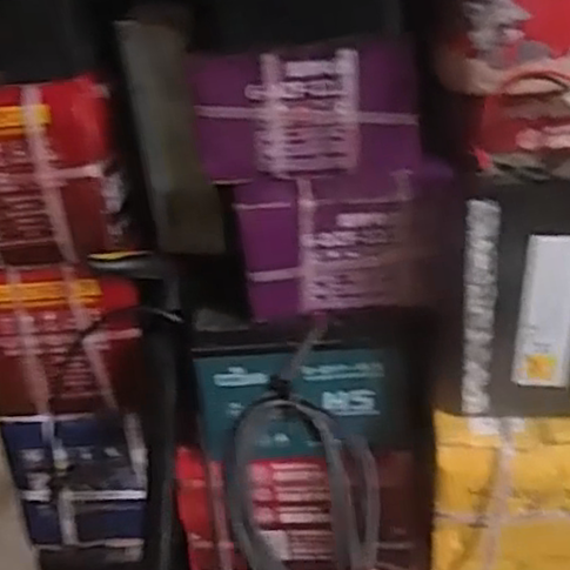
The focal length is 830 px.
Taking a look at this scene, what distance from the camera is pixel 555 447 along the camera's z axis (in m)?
0.767

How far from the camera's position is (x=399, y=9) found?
0.688 meters

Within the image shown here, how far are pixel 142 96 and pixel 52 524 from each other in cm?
55.2

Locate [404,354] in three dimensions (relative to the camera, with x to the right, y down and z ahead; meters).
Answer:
(0.130, 0.075, 0.906)

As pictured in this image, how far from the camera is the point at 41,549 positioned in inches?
42.54

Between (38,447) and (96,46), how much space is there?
474 mm

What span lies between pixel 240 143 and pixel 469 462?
37.1 centimetres

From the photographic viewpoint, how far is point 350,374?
34.01 inches

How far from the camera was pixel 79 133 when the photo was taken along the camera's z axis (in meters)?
0.798

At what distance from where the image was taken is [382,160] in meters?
0.788

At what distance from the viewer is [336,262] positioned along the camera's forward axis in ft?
2.632

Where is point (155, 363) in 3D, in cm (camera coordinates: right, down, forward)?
(-14.2, 8.6, 91.1)

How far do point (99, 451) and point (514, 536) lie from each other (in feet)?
1.576

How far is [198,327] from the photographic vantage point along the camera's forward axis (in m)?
0.849

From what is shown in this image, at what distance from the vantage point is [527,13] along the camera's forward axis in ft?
2.138

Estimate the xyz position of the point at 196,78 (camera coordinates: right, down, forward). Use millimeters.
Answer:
(-80, -187, 748)

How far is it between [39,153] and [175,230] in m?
0.180
